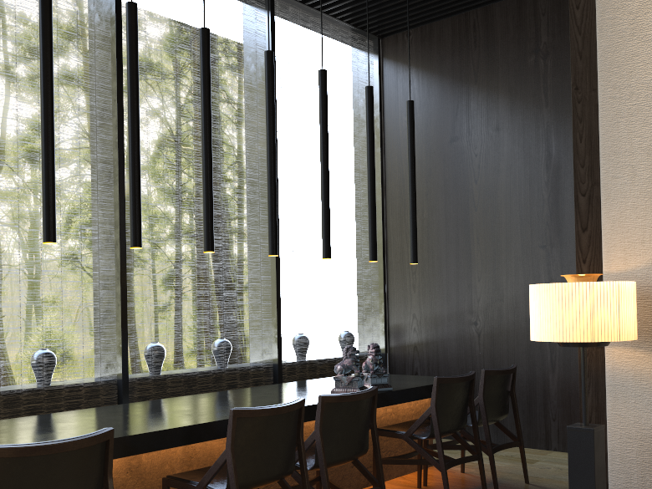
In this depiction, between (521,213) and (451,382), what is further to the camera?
(521,213)

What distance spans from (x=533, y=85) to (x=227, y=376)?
3.57m

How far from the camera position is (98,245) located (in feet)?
16.5

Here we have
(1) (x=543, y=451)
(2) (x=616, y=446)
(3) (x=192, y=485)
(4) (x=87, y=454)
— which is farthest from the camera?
(1) (x=543, y=451)

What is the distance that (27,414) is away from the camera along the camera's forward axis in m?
4.56

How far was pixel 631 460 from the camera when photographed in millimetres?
2799

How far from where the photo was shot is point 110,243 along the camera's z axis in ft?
16.8

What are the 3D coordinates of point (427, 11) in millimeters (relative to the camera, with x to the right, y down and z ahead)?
(934, -2132, 6953)

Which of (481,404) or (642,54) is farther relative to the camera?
(481,404)

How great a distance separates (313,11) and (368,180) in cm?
225

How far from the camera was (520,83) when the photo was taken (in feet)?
21.4

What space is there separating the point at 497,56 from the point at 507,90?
336mm

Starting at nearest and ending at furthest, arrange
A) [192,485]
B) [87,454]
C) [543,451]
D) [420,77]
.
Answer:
[87,454] → [192,485] → [543,451] → [420,77]

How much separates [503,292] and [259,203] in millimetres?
2273

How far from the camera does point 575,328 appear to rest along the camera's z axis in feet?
8.29

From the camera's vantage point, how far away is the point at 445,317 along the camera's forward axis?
688 centimetres

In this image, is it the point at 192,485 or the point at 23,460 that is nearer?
the point at 23,460

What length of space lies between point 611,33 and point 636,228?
780 mm

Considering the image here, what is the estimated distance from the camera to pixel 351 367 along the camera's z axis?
465 centimetres

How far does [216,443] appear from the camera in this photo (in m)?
4.06

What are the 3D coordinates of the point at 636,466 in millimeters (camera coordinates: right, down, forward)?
(1202, 859, 2785)

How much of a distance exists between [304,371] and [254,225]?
1.35m

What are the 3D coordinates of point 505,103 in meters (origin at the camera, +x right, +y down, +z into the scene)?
(1.58, -1.24, 6.61)
